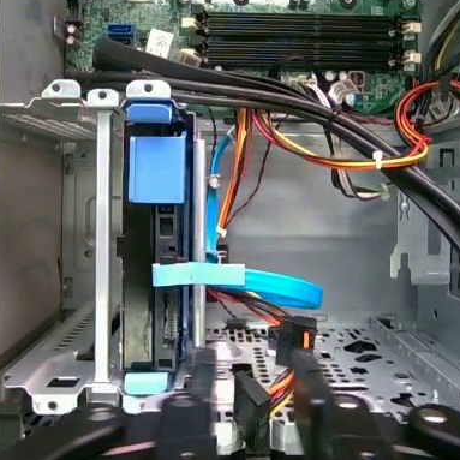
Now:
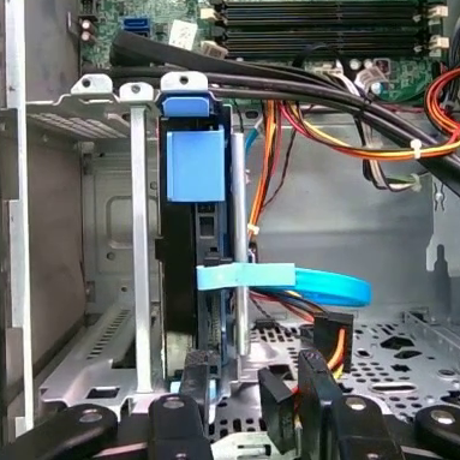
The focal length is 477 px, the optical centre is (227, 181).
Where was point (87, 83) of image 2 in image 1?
[56, 88]
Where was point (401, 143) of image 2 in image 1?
[366, 154]
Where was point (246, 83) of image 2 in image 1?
[218, 91]
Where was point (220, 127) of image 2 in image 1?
[183, 134]
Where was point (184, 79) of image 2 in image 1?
[148, 87]
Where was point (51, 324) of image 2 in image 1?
[23, 316]
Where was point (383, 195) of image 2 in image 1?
[355, 203]
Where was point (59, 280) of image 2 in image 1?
[33, 274]
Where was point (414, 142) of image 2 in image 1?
[377, 153]
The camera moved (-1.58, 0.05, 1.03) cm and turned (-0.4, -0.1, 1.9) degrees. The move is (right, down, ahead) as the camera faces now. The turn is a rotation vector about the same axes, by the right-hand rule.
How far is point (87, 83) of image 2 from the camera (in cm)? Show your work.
In image 1: (56, 88)
Lens distortion: small
Corrected for the turn = (56, 88) rotated by (0.4, 0.1, -1.9) degrees = (54, 90)
Disparity in x = 54 − 87 = -33 px
Pixels from centre = 54 − 227 = -173 px
Depth = (focal length × move right − pixels from centre × move ahead) ÷ disparity = (477 × (-1.58) − (-173) × 1.03) ÷ (-33) = (-753.66 − (-178.19)) ÷ (-33) = -575.47 ÷ (-33) = 17.4 cm
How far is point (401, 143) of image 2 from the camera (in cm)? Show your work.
In image 1: (366, 154)
Lens distortion: small
Corrected for the turn = (366, 154) rotated by (0.4, 0.1, -1.9) degrees = (366, 146)
Disparity in x = 366 − 401 = -35 px
Pixels from centre = 366 − 227 = 139 px
Depth = (focal length × move right − pixels from centre × move ahead) ÷ disparity = (477 × (-1.58) − 139 × 1.03) ÷ (-35) = (-753.66 − 143.17) ÷ (-35) = -896.83 ÷ (-35) = 25.6 cm
